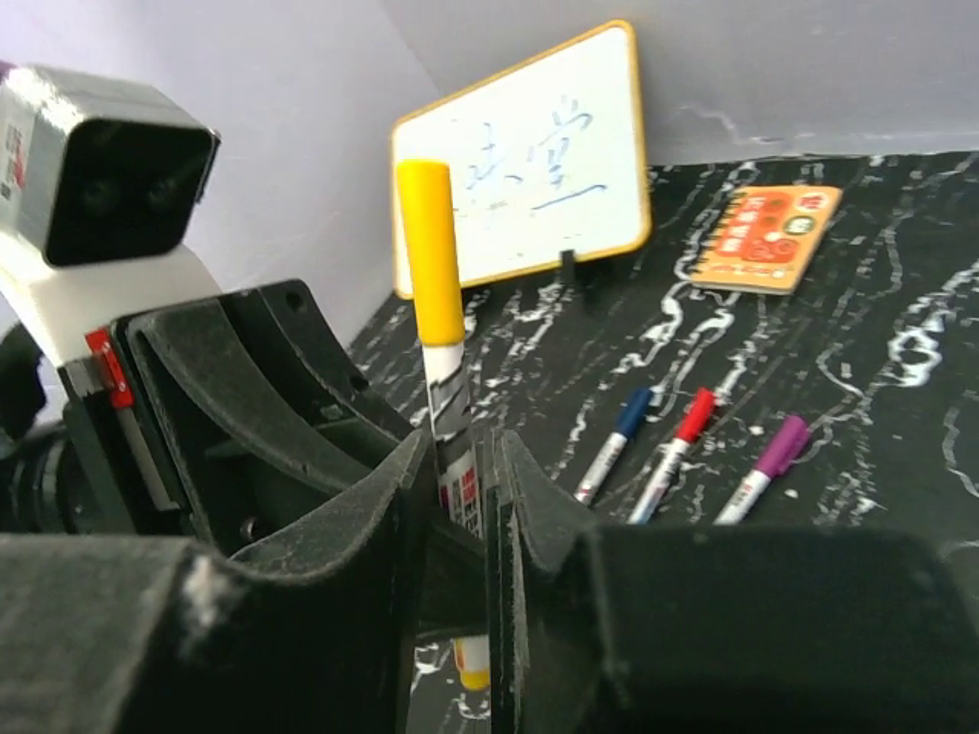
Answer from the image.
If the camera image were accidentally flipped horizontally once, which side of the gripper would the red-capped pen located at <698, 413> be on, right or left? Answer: left
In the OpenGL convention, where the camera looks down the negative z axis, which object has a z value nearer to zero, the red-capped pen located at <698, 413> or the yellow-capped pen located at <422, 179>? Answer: the yellow-capped pen
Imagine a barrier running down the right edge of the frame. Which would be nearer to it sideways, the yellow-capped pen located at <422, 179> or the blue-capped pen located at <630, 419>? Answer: the blue-capped pen
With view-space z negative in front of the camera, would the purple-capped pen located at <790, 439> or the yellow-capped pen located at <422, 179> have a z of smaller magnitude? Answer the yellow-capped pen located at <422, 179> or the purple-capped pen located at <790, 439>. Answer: the yellow-capped pen
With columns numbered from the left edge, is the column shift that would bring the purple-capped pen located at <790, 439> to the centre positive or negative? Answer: negative
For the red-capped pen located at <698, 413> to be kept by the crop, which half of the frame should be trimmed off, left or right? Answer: left
